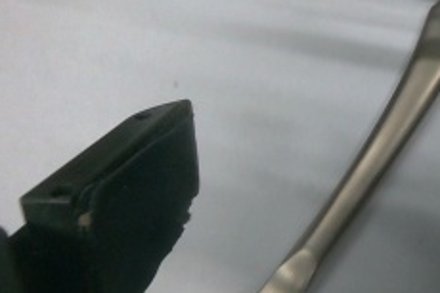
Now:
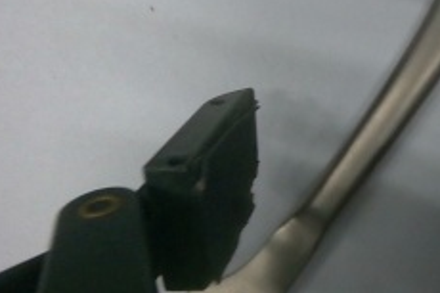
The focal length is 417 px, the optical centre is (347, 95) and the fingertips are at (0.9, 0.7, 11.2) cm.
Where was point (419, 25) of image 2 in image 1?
[394, 91]
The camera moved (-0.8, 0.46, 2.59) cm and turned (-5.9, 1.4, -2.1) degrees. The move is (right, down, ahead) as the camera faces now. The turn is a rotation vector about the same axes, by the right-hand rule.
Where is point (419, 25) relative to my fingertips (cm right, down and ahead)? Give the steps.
In image 1: (394, 91)
Lens distortion: small
With the camera's turn undone = (394, 91) rotated by (5.9, -1.4, 2.1) degrees = (385, 49)
Disparity in x = 385 - 419 = -34 px
Pixels from centre = 385 - 347 = 38 px
Depth = (focal length · move right - pixels from centre · move ahead) / disparity = (417 · (-0.8) - 38 · 2.59) / (-34) = (-333.6 - 98.42) / (-34) = -432.02 / (-34) = 12.7 cm
Right of the camera = (x - centre x) · depth / focal length = (419 - 347) · 12.7 / 417 = 2.2 cm
Down from the camera = (y - centre y) · depth / focal length = (25 - 95) · 12.7 / 417 = -2.1 cm
From the fingertips = (right, down, depth) - fingertips = (2.2, -2.1, 12.7) - (0.9, 0.7, 11.2) = (1.3, -2.8, 1.5) cm
Is that point where the fingertips would close? no
